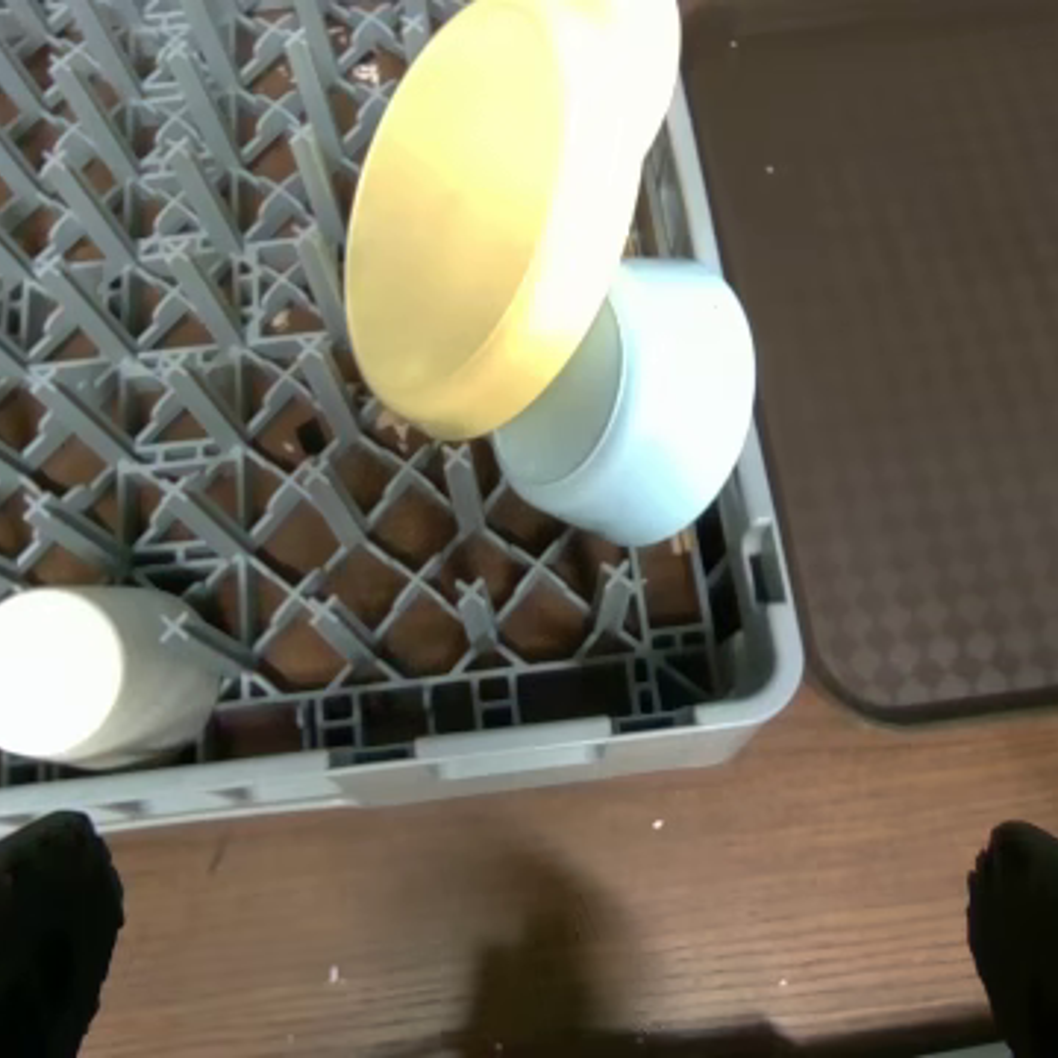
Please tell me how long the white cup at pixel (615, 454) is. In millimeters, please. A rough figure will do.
103mm

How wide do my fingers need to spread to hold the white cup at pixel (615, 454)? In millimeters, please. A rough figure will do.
69mm

